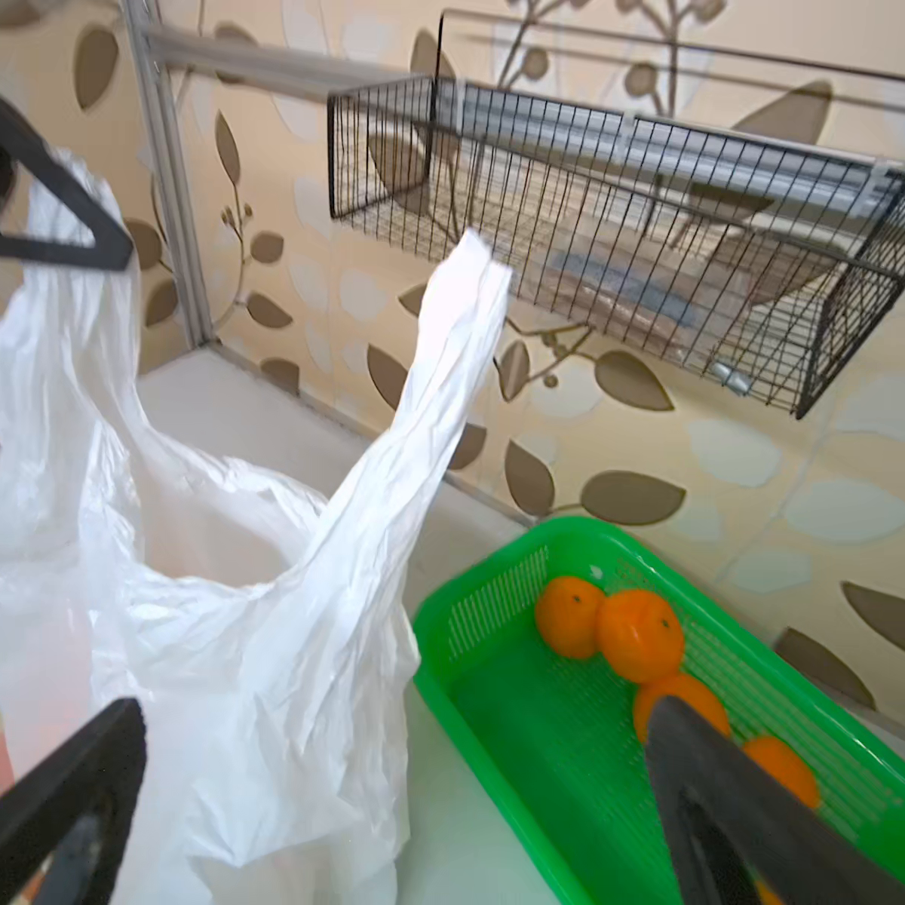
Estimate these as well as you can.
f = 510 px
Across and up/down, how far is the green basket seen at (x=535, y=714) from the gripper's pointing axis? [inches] 5.3 inches right; 13.1 inches down
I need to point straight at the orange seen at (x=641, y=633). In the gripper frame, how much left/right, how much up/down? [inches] 8.6 inches right; 9.9 inches down
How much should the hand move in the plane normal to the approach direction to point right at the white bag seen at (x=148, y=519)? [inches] 5.7 inches left; 3.3 inches down
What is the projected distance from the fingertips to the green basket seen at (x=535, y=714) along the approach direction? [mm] roughly 256 millimeters
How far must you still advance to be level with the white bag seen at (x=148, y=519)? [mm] roughly 187 millimeters
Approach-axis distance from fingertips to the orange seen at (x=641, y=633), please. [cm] roughly 26.9 centimeters
